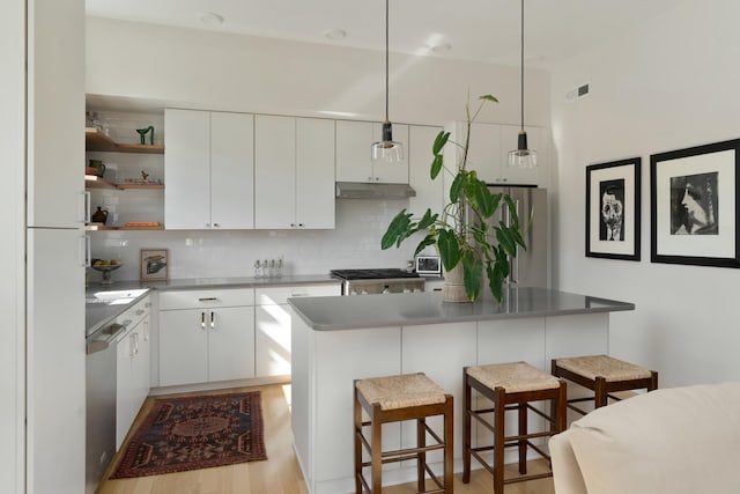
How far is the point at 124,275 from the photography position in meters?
4.18

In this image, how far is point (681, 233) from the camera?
3377 mm

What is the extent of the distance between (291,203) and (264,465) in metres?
2.38

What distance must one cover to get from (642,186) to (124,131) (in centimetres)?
455

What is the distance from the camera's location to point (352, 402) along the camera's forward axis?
2316 millimetres

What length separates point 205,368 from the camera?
3.85 metres

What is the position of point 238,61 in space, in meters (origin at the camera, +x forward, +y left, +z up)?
(3.94, 1.15, 1.62)

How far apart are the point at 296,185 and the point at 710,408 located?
3.75 metres

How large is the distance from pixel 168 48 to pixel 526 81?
3493 millimetres

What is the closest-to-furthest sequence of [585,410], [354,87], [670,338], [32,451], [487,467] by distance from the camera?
[32,451] < [487,467] < [585,410] < [670,338] < [354,87]

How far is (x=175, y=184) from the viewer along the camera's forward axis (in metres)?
3.97

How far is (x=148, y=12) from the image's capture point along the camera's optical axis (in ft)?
11.6

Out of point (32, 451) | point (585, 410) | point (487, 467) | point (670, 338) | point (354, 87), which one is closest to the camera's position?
point (32, 451)

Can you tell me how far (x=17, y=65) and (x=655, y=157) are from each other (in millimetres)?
4058

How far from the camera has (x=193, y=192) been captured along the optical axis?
402 centimetres

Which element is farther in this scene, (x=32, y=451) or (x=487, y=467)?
(x=487, y=467)

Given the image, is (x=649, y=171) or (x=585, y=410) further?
(x=649, y=171)

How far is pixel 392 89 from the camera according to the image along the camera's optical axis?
4375mm

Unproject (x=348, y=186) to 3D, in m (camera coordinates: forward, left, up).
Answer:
(4.42, 0.21, 0.59)

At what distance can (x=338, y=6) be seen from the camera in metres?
3.46

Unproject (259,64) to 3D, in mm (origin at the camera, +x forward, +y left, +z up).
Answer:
(4000, 982, 1625)

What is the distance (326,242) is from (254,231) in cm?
74

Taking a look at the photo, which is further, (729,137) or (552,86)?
(552,86)
